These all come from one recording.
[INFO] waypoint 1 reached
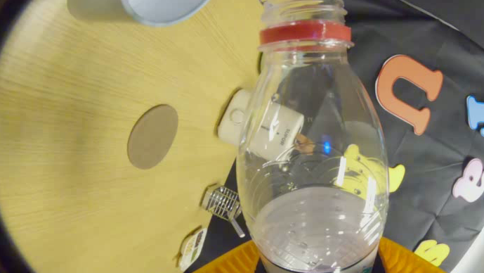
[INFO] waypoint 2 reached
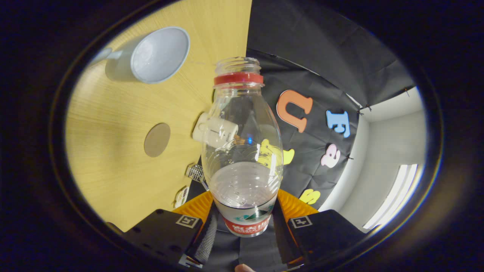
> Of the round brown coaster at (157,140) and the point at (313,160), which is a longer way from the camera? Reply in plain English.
Ranking the round brown coaster at (157,140) and the point at (313,160) by depth, the farther comes out as the point at (313,160).
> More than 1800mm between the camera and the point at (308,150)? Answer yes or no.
no
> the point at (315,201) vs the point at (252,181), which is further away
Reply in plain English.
For the point at (315,201) versus the point at (252,181), the deeper object is the point at (315,201).
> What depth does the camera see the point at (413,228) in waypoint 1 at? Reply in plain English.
The point at (413,228) in waypoint 1 has a depth from the camera of 737mm.
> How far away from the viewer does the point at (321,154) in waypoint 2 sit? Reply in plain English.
The point at (321,154) in waypoint 2 sits 979mm from the camera.
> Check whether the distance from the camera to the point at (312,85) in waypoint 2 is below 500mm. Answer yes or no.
no
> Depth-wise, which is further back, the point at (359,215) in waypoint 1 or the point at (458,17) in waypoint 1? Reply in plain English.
Of the point at (359,215) in waypoint 1 and the point at (458,17) in waypoint 1, the more remote from the camera is the point at (458,17) in waypoint 1.
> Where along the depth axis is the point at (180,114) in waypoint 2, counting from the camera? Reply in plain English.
Relative to the camera, the point at (180,114) in waypoint 2 sits at a depth of 360mm.
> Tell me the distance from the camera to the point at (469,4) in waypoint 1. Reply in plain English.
Looking through the camera, the point at (469,4) in waypoint 1 is about 463mm away.
